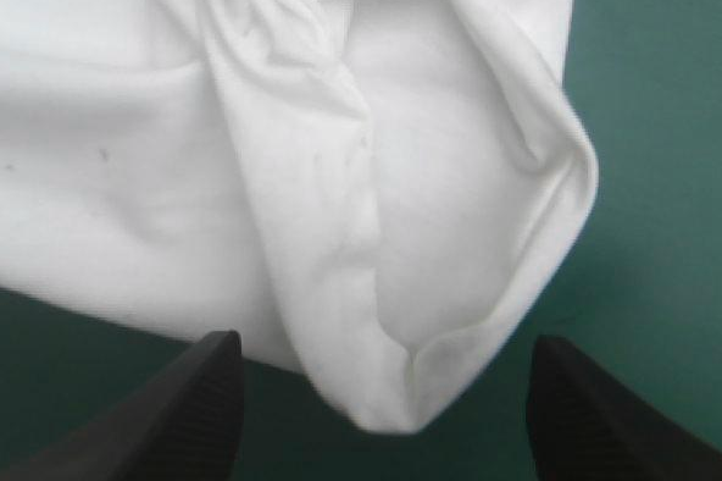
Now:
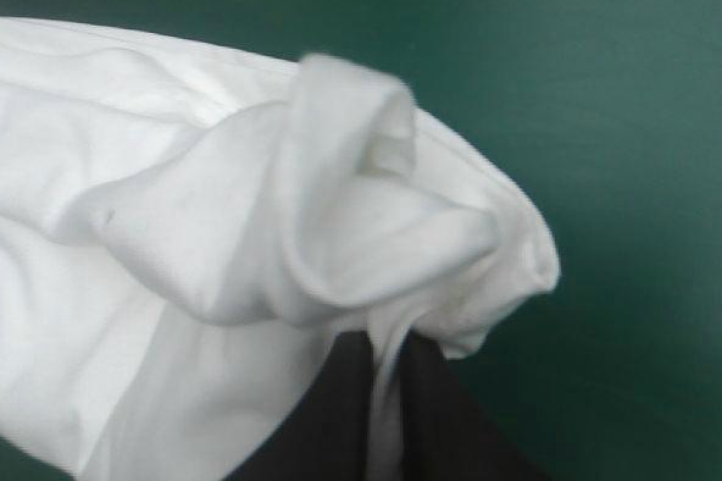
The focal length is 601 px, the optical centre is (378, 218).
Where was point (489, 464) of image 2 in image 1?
on the gripper
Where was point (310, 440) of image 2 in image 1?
on the gripper
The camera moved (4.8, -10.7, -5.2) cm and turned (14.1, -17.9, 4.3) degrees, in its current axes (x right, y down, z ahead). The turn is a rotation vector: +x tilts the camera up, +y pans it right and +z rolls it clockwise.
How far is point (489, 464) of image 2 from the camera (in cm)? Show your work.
Same point in image 1: it moves with the camera, so can't triangulate
Depth ~ 7.5 cm
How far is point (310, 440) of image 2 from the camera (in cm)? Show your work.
Same point in image 1: it moves with the camera, so can't triangulate
Depth ~ 8.0 cm
